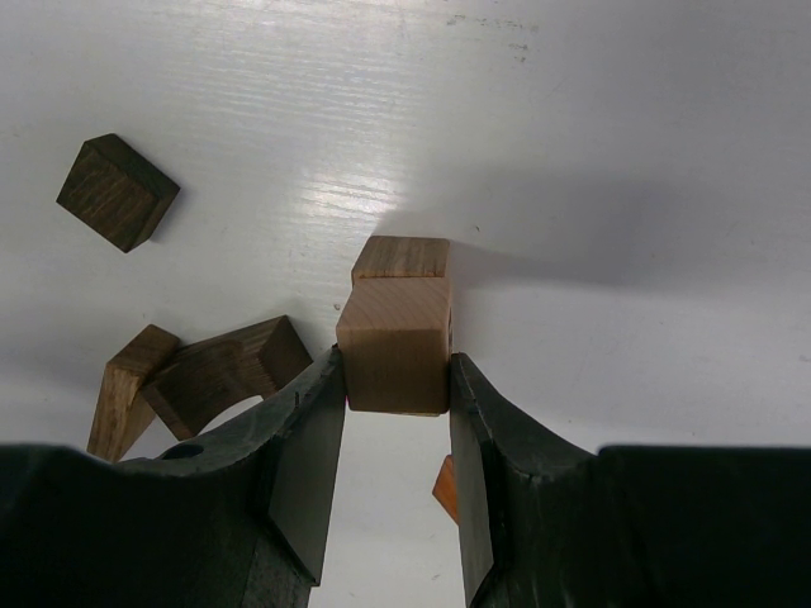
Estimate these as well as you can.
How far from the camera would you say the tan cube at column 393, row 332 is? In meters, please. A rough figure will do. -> 0.13 m
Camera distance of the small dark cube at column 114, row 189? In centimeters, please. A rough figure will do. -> 17 cm
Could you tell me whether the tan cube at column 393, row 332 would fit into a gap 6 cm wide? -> yep
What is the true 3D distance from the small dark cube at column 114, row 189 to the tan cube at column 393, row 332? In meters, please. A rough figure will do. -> 0.12 m
